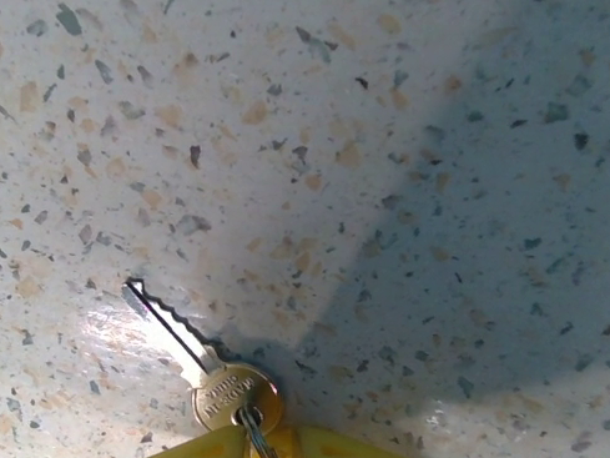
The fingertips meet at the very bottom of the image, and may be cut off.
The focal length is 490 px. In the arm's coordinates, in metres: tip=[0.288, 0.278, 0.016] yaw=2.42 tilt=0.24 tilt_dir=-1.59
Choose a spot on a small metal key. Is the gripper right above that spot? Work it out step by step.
Small metal key: at (190, 345)
Going straight down, the gripper lands at: (271, 448)
Gap right in the image ≈ -0.016 m
Gap up in the image ≈ 0.019 m
Image right, in the arm's axes = (cos(yaw), sin(yaw)) = (cos(2.42), sin(2.42)) = (-0.751, 0.661)
Image up, in the arm's axes = (-sin(yaw), cos(yaw)) = (-0.661, -0.751)
Move = gap right * image right + gap up * image up = -0.016 * (-0.751, 0.661) + 0.019 * (-0.661, -0.751) = (-0.001, -0.025) m
New position = tip + move = (0.288, 0.278) + (-0.001, -0.025) = (0.287, 0.253) m
Length of the move = sqrt((-0.001)^2 + (-0.025)^2) = 0.025 m
Lined up (within 0.02 m)? 0.025 >= 0.02, so no
